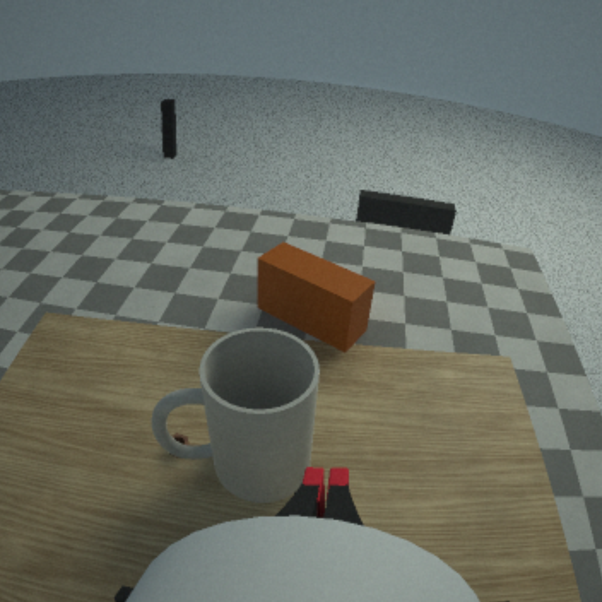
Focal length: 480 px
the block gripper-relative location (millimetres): left: 28, up: 47 and forward: 275
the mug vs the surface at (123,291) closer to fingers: mug
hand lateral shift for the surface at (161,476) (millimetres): left: 132
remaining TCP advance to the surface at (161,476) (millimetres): 144
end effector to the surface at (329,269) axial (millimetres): 292
